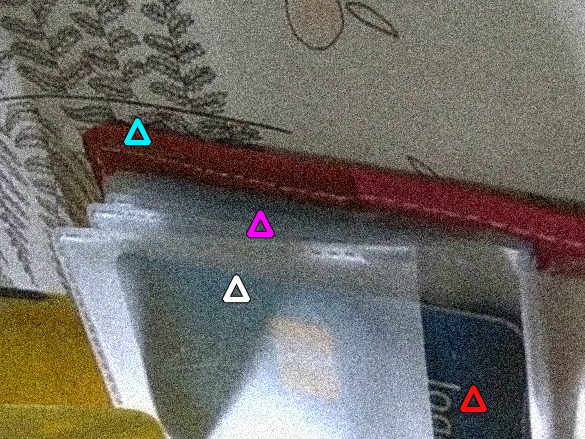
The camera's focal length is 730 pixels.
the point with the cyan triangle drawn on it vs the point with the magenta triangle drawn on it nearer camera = The point with the magenta triangle drawn on it
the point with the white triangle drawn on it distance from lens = 0.10 m
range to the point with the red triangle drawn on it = 0.08 m
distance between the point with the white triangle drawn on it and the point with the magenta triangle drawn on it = 0.01 m
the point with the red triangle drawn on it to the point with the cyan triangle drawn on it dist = 0.07 m
